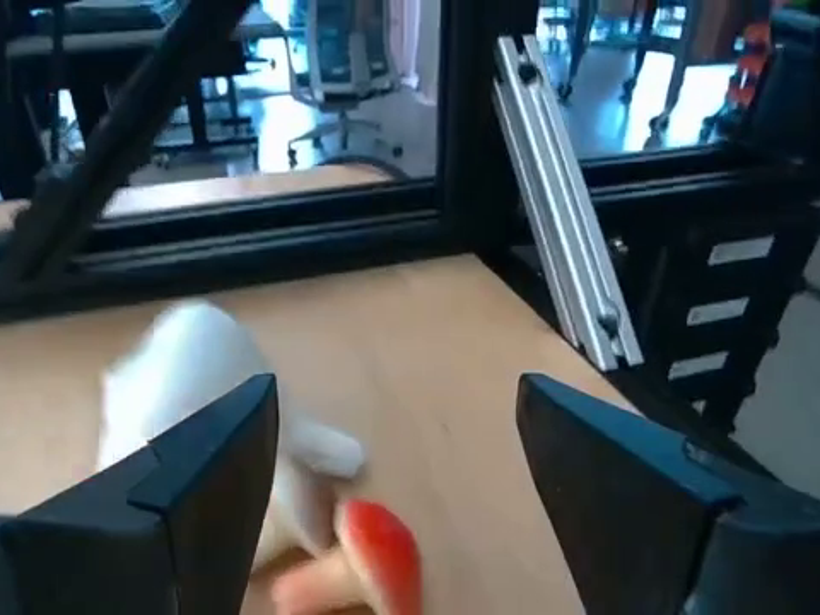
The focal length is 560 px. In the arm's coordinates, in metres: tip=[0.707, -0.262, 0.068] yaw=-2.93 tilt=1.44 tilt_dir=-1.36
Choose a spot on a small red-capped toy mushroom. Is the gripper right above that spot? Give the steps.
Small red-capped toy mushroom: at (366, 573)
Spot straight below the gripper: (401, 552)
Gap right in the picture ≈ -0.008 m
Gap up in the picture ≈ -0.004 m
Picture right, in the arm's axes = (cos(yaw), sin(yaw)) = (cos(-2.93), sin(-2.93)) = (-0.978, -0.210)
Picture up, in the arm's axes = (-sin(yaw), cos(yaw)) = (0.210, -0.978)
Move = gap right × picture right + gap up × picture up = -0.008 × (-0.978, -0.210) + (-0.004) × (0.210, -0.978) = (0.007, 0.006) m
New position = tip + move = (0.707, -0.262) + (0.007, 0.006) = (0.714, -0.256) m
Distance to move = √(0.007² + 0.006²) = 0.009 m
Lined up (within 0.02 m)? 0.009 < 0.02, so yes
